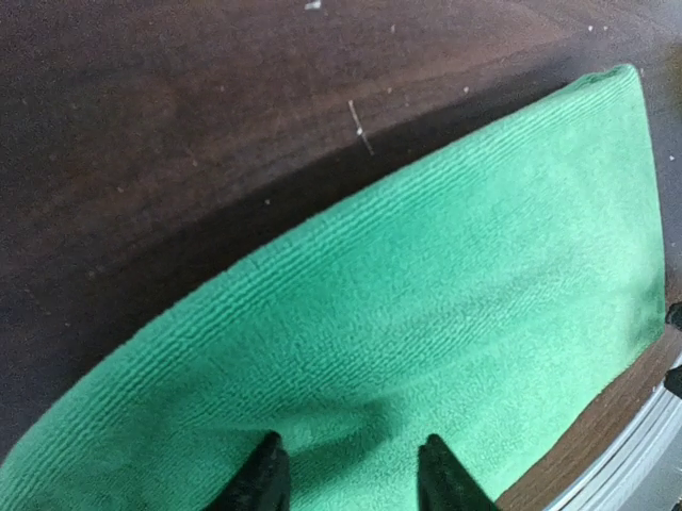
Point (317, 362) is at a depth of 8.8 cm.
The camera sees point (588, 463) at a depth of 18.5 cm.
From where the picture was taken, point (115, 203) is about 8.2 cm away.
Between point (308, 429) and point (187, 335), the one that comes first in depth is point (187, 335).
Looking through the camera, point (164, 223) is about 8.7 cm away.
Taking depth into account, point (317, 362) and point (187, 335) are 3.3 cm apart.
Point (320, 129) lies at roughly 9.9 cm from the camera.
